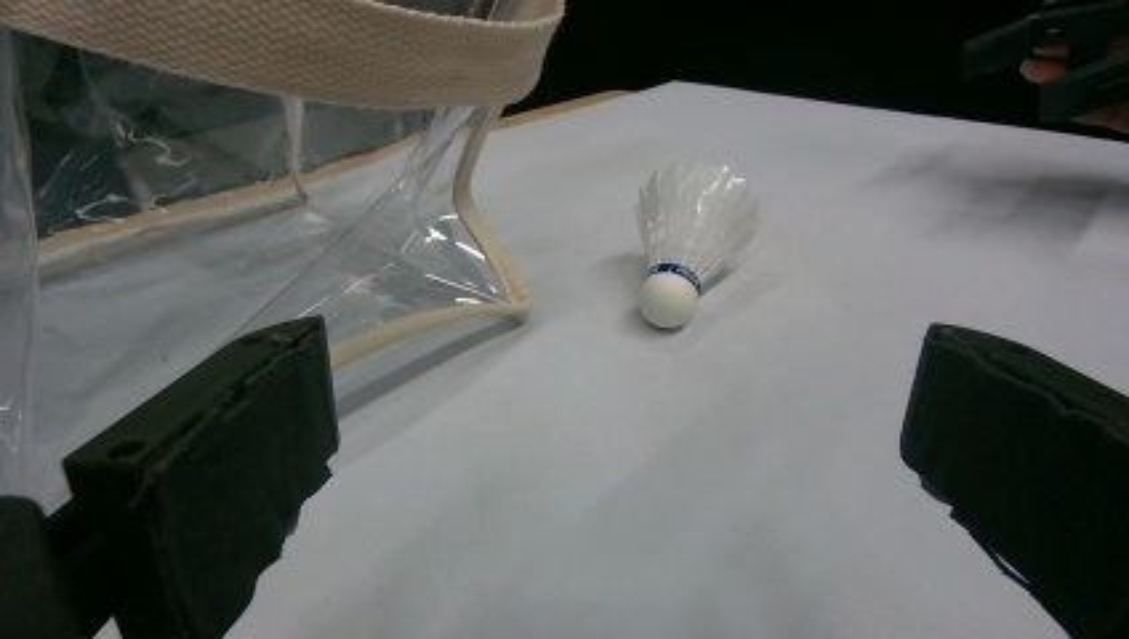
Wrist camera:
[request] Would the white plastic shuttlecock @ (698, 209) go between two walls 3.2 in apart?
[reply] yes
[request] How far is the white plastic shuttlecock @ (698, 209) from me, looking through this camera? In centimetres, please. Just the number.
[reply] 27.1
